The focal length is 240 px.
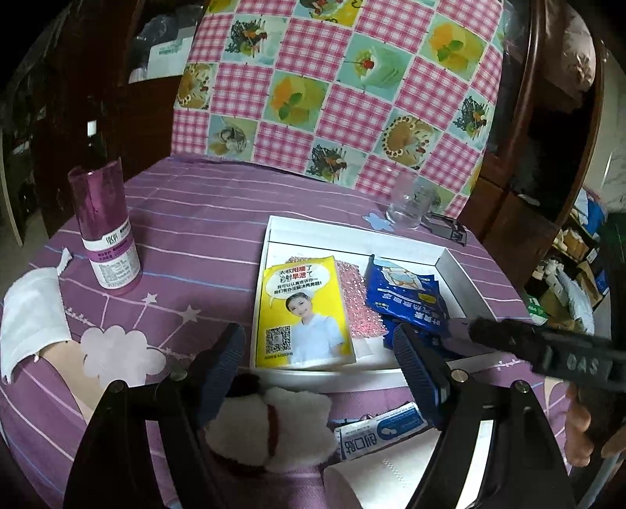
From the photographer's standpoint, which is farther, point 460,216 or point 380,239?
point 460,216

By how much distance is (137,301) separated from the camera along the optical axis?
187 millimetres

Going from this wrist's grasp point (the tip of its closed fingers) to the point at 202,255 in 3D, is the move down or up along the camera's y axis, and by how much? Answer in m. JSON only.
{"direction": "up", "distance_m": 0.043}

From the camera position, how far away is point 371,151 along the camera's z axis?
474 mm

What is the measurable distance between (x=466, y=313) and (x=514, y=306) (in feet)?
0.557

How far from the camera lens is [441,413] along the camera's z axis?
6.0 cm

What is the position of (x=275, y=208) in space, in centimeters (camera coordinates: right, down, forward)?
(-7.2, -9.0, 38.9)

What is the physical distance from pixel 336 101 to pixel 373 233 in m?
0.297

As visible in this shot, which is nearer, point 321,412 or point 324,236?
point 321,412

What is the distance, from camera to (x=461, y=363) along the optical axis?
174 mm

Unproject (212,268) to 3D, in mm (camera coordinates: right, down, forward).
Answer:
(-119, 6, 251)

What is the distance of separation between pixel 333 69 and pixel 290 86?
0.094 metres

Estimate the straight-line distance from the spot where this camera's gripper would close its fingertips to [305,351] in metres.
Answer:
0.039

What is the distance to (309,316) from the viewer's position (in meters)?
0.176

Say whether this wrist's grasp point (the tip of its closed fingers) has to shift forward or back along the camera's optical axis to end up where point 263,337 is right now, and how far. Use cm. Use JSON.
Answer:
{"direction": "forward", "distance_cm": 4.0}

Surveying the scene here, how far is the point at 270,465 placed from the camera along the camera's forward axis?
103 millimetres

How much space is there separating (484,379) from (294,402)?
221 mm

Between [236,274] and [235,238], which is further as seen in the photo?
[235,238]

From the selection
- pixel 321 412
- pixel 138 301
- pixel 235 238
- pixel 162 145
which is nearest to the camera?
pixel 321 412

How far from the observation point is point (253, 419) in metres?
0.114

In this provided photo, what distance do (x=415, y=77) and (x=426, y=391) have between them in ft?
1.647

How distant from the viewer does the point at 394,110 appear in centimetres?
39.3

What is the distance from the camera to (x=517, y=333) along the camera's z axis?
0.338ft

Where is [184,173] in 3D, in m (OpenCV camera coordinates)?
(-0.295, -0.196, 0.441)

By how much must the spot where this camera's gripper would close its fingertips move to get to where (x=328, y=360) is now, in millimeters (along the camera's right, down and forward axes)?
(7, 32, 22)

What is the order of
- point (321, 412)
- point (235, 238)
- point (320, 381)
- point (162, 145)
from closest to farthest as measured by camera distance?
point (321, 412) < point (320, 381) < point (235, 238) < point (162, 145)

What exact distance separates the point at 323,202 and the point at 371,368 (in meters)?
0.326
